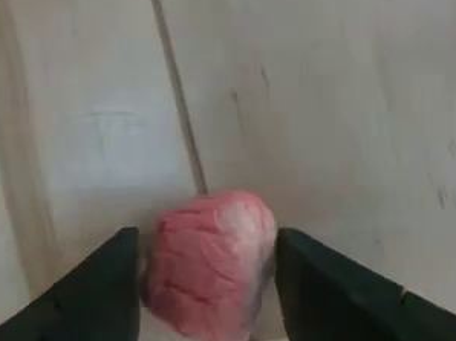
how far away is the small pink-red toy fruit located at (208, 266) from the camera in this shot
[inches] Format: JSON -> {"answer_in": 3.8}
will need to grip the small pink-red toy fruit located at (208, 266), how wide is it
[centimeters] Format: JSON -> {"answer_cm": 2.5}
